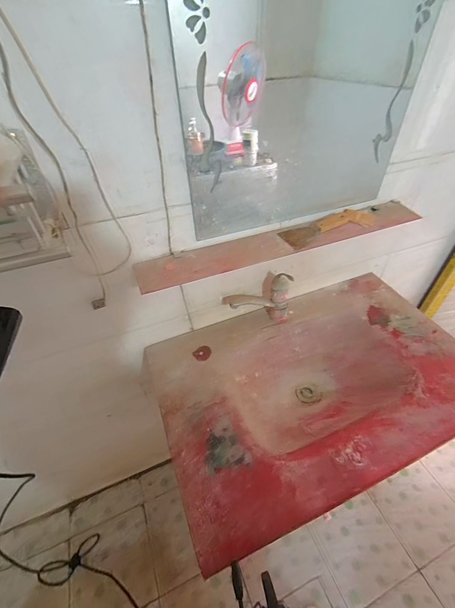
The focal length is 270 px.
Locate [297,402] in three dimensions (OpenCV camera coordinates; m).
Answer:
(0.199, 0.282, 0.783)

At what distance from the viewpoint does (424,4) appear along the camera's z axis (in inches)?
18.84

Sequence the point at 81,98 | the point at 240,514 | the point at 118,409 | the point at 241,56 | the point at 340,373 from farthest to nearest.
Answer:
the point at 241,56, the point at 118,409, the point at 340,373, the point at 240,514, the point at 81,98

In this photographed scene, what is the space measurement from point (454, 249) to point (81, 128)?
4.223 ft

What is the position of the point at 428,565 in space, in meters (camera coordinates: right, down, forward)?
(0.740, 0.960, 1.011)

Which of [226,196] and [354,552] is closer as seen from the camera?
[226,196]

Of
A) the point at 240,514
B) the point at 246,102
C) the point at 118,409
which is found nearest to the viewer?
the point at 240,514

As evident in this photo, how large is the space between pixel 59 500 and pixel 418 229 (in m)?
1.686

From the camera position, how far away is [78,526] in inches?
43.70

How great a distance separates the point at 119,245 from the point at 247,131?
1.419m

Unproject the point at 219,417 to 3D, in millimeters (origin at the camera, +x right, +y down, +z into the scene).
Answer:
(-19, 256, 618)

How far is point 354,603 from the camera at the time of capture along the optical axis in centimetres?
94.6

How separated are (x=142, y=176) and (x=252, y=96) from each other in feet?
5.479

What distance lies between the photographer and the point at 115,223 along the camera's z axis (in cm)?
52.2

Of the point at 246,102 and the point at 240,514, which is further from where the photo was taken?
the point at 246,102

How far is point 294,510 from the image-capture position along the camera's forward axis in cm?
50.9

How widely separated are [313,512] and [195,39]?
0.806m

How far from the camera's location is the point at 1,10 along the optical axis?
1.049 feet

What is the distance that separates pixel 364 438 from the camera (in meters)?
0.588

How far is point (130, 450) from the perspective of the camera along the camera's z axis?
4.242 ft

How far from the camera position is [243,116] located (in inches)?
72.66

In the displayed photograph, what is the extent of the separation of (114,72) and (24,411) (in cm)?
115.5

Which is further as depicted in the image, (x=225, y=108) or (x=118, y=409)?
(x=225, y=108)
